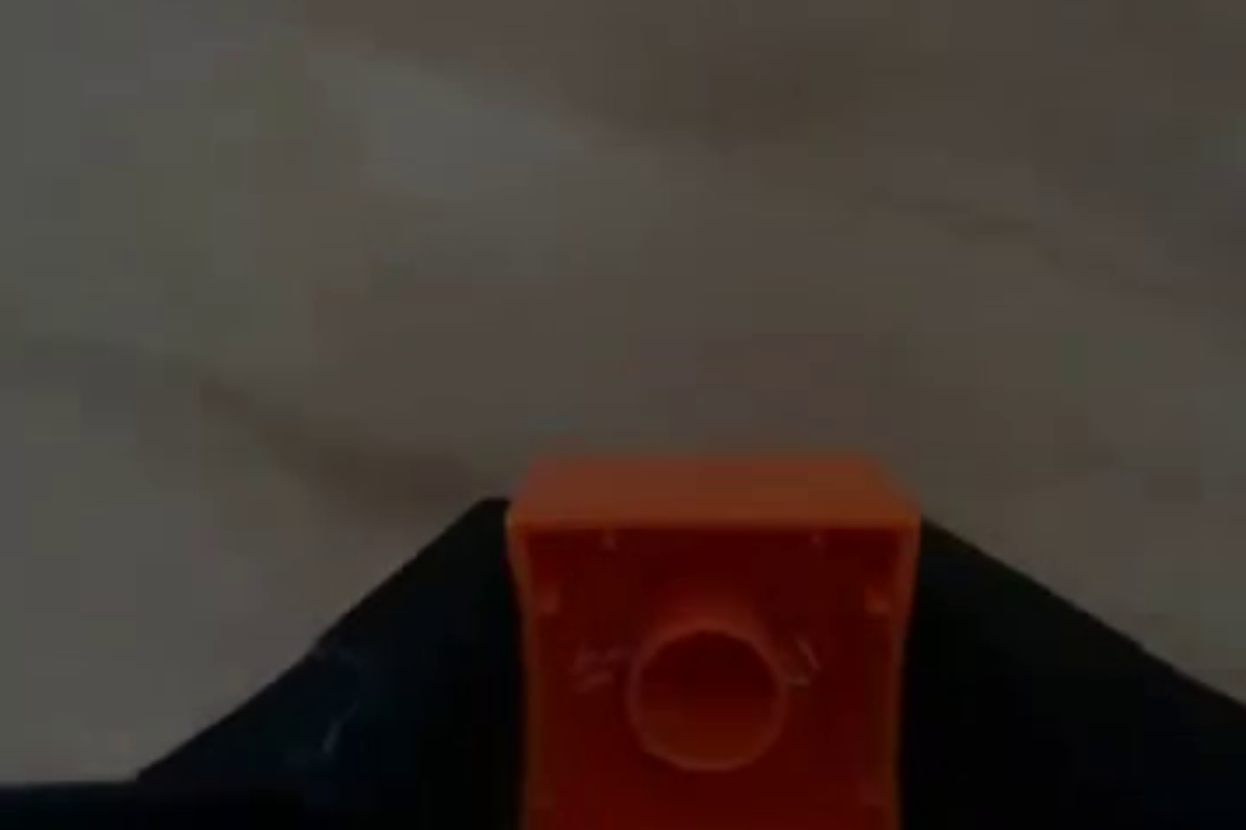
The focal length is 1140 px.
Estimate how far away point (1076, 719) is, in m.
0.07
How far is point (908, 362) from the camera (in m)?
0.13
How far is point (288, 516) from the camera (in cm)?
14.4
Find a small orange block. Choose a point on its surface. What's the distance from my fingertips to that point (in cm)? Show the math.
Where the fingertips would meet: pixel (705, 547), depth ≈ 10.9 cm
Small orange block: pixel (712, 572), depth ≈ 8.8 cm
Forward = object depth - fingertip depth = 8.8 - 10.9 = -2.1 cm
Right of the fingertips ≈ -0.1 cm
Down from the fingertips ≈ -0.2 cm
Straight-line distance = √(forward² + right² + down²) = √((-2.1)² + (-0.1)² + (-0.2)²) = 2.1 cm
